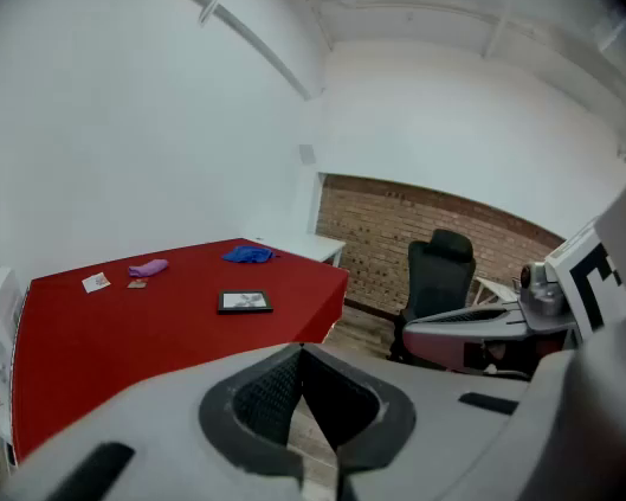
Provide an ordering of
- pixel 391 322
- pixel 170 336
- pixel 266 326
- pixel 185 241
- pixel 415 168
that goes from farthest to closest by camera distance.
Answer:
pixel 391 322, pixel 415 168, pixel 185 241, pixel 266 326, pixel 170 336

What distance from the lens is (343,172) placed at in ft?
5.766

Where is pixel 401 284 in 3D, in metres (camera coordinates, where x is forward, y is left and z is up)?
(1.836, -0.968, -0.367)

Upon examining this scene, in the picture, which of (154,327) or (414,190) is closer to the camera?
(154,327)

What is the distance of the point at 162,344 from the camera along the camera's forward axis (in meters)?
0.279

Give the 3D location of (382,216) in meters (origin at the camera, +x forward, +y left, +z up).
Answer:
(1.828, -0.738, 0.364)

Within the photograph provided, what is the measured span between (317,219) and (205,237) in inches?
53.37

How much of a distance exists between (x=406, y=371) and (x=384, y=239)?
1.933 m

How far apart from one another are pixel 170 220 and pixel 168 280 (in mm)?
408

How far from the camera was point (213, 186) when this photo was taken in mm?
939

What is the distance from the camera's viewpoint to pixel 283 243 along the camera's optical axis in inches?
51.27

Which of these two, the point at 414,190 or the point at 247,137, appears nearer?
the point at 247,137

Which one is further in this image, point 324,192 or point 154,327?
point 324,192

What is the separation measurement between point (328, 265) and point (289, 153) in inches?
46.74

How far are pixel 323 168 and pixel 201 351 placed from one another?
6.214ft

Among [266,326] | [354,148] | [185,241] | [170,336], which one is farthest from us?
[354,148]

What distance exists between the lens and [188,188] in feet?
2.614

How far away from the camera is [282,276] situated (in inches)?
29.19

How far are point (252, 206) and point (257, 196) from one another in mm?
98

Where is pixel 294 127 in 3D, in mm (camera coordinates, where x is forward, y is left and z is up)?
(1502, 163, 1166)

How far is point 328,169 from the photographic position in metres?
1.802

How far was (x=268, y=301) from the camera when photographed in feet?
1.702

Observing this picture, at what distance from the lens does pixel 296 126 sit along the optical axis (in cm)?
153.5
